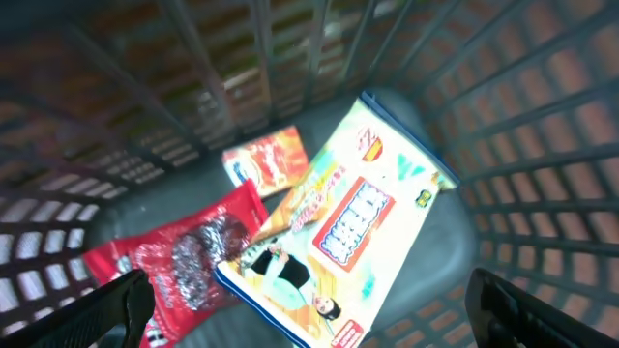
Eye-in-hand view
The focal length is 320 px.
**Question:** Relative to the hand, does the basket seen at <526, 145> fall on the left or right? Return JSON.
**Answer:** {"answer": "right"}

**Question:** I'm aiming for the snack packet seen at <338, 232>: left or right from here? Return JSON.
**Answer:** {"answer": "right"}

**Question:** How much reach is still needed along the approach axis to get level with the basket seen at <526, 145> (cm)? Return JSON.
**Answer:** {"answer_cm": 14.8}

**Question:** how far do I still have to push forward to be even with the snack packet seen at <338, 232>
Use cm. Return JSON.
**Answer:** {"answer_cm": 16.0}

